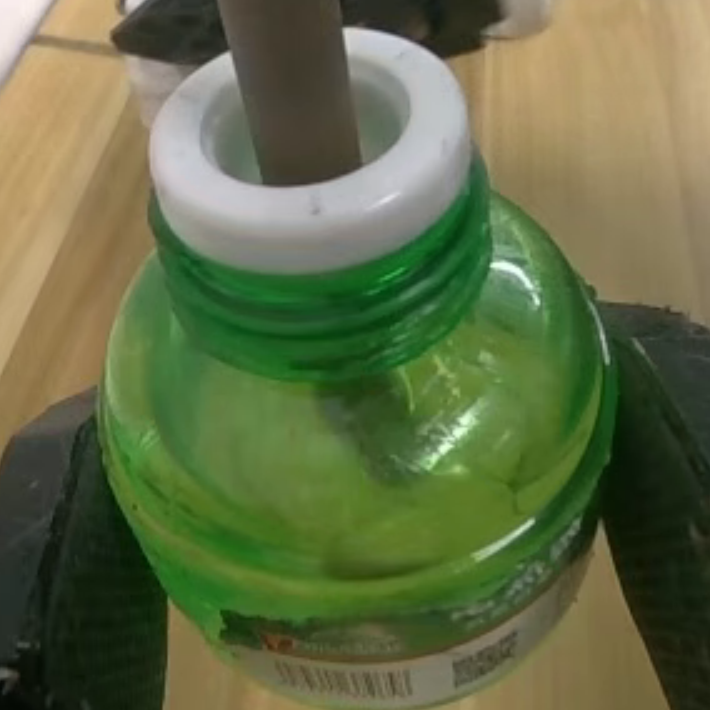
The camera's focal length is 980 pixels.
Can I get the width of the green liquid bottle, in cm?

4.0 cm.

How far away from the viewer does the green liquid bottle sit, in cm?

7.1 cm.

